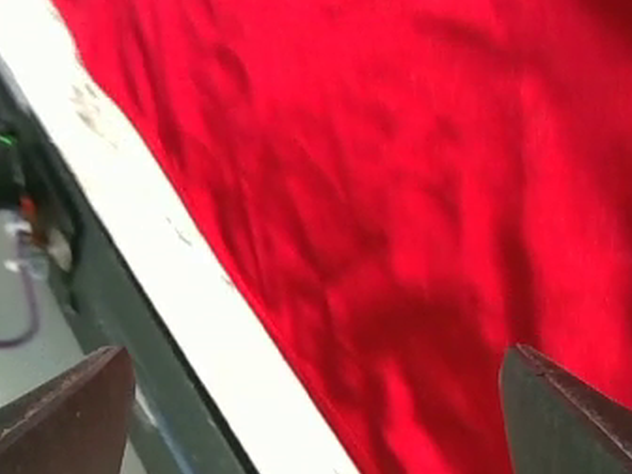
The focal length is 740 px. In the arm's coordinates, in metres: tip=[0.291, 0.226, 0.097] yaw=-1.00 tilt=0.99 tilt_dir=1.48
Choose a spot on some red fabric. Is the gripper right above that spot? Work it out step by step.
Red fabric: at (478, 83)
Where the gripper would land: (553, 276)
Error right in the picture: about -0.028 m
Error up in the picture: about 0.049 m
Picture right, in the arm's axes = (cos(yaw), sin(yaw)) = (cos(-1.00), sin(-1.00)) = (0.540, -0.841)
Picture up, in the arm's axes = (-sin(yaw), cos(yaw)) = (0.841, 0.540)
Move = error right * picture right + error up * picture up = -0.028 * (0.540, -0.841) + 0.049 * (0.841, 0.540) = (0.026, 0.050) m
New position = tip + move = (0.291, 0.226) + (0.026, 0.050) = (0.317, 0.276) m
Length of the move = sqrt(0.026^2 + 0.050^2) = 0.056 m
Lined up (within 0.02 m)? 0.056 >= 0.02, so no
